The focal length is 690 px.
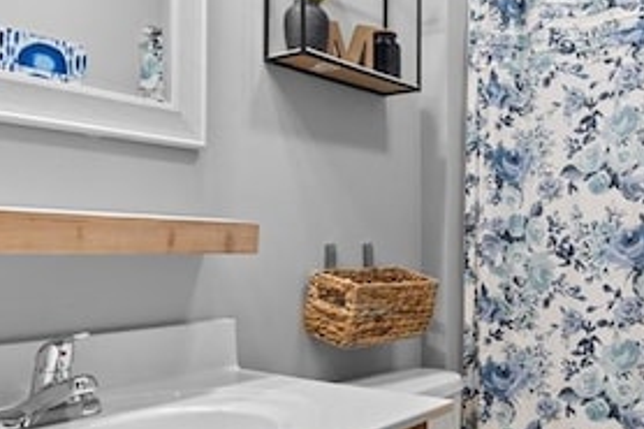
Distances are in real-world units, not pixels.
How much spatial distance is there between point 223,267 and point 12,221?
19.6 inches

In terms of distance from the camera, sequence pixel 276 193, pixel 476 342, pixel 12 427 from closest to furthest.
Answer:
pixel 12 427, pixel 276 193, pixel 476 342

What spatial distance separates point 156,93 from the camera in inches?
55.4

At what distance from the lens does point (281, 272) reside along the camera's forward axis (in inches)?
63.7

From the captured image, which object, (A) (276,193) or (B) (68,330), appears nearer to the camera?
(B) (68,330)

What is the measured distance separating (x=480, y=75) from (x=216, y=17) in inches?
32.5

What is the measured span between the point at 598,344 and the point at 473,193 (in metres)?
0.57

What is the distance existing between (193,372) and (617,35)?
1345mm

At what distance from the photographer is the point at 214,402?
1.22 meters

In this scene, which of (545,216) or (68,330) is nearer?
(68,330)

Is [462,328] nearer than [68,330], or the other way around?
[68,330]

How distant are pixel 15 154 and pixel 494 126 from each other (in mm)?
1224

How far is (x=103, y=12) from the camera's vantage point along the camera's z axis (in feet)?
4.47

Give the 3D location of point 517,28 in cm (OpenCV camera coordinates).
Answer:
(57, -54, 196)

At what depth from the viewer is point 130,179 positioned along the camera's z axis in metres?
1.37

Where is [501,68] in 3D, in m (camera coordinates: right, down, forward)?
(0.52, -0.42, 1.97)

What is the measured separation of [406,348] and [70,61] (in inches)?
42.8

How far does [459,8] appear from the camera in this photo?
2.06m

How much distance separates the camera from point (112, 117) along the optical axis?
1.34m

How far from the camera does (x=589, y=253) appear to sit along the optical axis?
5.82 ft

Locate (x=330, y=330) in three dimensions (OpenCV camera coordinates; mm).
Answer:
(27, 261, 1582)

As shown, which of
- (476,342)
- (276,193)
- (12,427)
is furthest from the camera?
(476,342)

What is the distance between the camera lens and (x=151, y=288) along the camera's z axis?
139 cm
